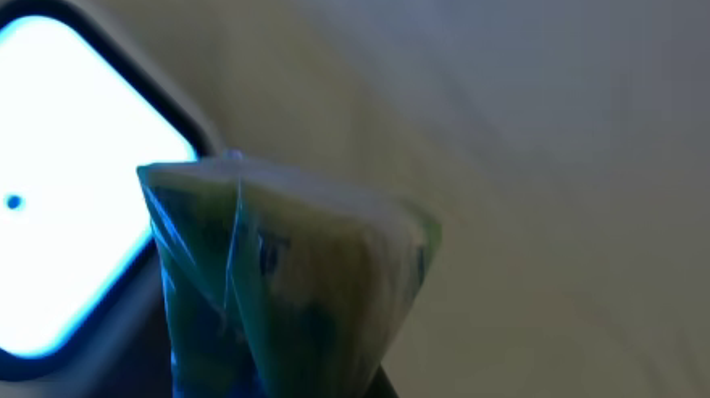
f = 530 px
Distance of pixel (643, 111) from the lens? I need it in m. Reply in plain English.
From the lens, pixel (643, 111) is about 0.17 m away.
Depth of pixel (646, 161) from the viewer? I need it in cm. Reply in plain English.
The range from the camera to pixel (646, 161) is 18 cm.
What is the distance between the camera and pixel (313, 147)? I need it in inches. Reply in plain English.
Looking through the camera, pixel (313, 147) is about 8 in away.
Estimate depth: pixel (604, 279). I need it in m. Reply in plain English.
The distance between the lens and pixel (604, 279) is 0.21 m.
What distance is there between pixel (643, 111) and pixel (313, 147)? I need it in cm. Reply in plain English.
Measured in 3D, the distance from pixel (643, 111) to pixel (313, 147) is 11 cm.
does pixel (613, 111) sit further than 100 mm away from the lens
yes
